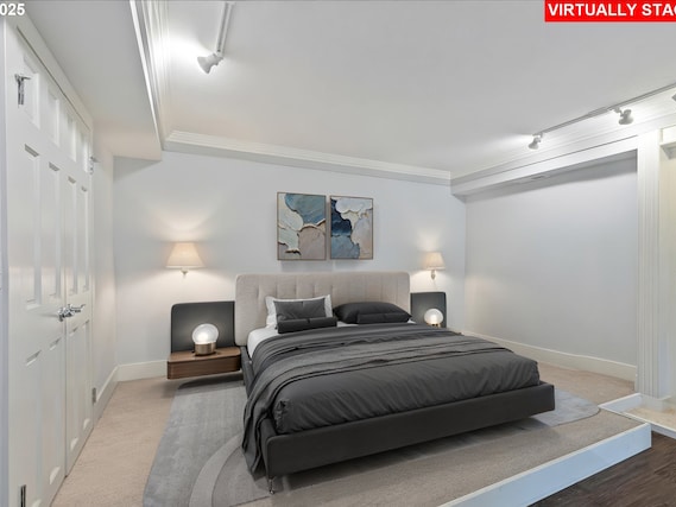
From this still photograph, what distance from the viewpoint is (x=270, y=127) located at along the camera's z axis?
3517 millimetres

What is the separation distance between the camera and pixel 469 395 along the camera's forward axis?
91.5 inches

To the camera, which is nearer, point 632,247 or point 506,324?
point 632,247

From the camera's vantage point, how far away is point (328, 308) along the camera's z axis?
3.93 metres

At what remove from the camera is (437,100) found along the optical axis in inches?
113

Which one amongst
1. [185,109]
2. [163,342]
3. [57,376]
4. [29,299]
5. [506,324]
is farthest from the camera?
[506,324]

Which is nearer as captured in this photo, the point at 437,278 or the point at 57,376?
the point at 57,376

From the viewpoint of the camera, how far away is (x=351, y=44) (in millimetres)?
2147

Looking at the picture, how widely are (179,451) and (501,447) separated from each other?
2.17 m

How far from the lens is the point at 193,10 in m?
1.90

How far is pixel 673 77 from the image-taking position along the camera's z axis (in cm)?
243

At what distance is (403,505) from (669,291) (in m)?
2.97

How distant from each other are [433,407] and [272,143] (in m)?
3.20

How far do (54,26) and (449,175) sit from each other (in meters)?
4.72

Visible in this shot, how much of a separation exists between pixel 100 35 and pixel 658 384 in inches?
185

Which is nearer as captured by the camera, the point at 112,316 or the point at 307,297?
the point at 112,316

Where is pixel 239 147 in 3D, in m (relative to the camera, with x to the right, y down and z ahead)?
(-1.12, -1.21, 3.94)

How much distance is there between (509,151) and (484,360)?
2.91 metres

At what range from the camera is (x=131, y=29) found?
1.69m

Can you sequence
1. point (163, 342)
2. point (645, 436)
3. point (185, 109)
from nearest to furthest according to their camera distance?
1. point (645, 436)
2. point (185, 109)
3. point (163, 342)

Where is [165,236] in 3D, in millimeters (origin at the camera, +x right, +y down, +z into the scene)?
(-1887, -183, 3826)

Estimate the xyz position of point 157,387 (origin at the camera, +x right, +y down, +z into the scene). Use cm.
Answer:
(-181, 135, 350)

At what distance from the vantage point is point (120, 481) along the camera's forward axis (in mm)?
2037
